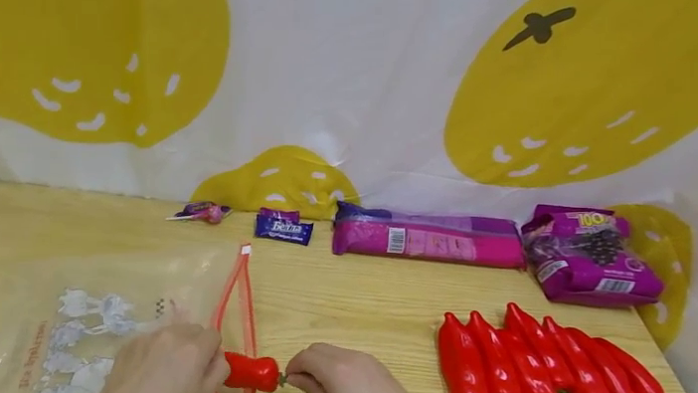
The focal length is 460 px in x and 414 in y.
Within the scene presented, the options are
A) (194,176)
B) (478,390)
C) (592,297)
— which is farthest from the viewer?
(592,297)

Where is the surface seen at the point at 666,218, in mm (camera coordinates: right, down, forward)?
(452, 45, 801)

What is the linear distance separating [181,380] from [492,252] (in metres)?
0.555

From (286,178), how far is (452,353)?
0.331m

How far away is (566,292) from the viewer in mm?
723

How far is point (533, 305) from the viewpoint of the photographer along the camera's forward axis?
28.23 inches

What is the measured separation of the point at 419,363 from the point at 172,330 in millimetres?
357

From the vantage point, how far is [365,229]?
2.233 ft

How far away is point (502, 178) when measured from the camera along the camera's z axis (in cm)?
71.7

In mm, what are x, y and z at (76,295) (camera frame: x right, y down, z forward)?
(-307, 122, 463)

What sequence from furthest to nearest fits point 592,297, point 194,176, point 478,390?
point 592,297 > point 194,176 > point 478,390

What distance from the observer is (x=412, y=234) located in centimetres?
69.9

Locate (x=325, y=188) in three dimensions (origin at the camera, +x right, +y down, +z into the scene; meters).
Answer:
(-0.035, -0.012, 0.670)

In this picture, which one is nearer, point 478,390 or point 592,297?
point 478,390

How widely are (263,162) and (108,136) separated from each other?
0.682 ft

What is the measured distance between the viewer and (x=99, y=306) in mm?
459

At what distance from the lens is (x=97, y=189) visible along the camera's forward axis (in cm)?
60.8

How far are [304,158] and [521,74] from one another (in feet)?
0.871

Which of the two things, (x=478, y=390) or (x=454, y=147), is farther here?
(x=454, y=147)

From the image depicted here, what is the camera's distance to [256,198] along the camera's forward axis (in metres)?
0.669

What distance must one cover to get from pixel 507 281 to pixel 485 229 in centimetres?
9.3

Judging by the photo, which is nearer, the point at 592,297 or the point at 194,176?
the point at 194,176

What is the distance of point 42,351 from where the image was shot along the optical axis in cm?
41.2
